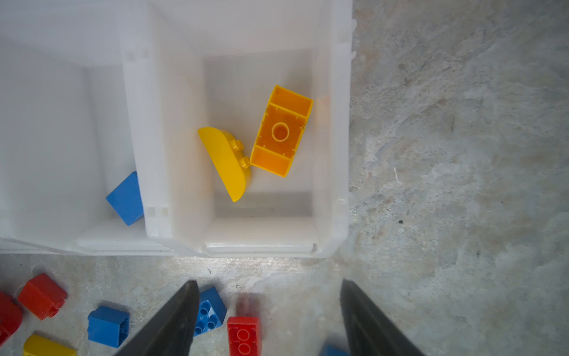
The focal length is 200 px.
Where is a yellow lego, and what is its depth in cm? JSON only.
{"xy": [289, 106], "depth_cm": 15.3}
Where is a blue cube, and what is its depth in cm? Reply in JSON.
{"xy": [125, 200], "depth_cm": 17.8}
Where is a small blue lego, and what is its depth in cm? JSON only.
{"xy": [107, 329], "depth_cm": 23.2}
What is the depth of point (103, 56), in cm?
17.0
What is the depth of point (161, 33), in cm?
11.9
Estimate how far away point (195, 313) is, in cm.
8.9
